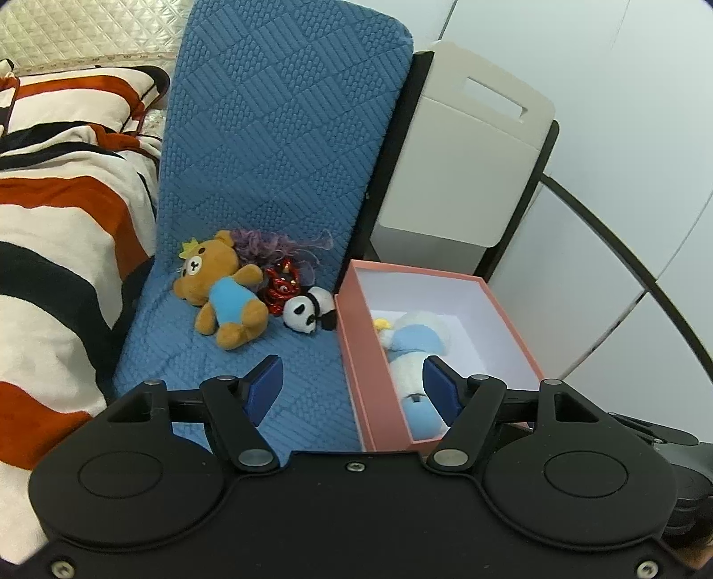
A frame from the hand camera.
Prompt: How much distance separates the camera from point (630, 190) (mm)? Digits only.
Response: 473

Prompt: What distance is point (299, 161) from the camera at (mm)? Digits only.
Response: 505

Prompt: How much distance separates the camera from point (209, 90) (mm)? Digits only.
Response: 396

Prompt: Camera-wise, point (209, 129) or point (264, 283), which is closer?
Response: point (209, 129)

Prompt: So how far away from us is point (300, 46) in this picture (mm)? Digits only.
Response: 388

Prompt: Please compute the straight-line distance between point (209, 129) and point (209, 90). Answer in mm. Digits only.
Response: 62

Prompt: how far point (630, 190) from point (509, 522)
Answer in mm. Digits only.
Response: 709

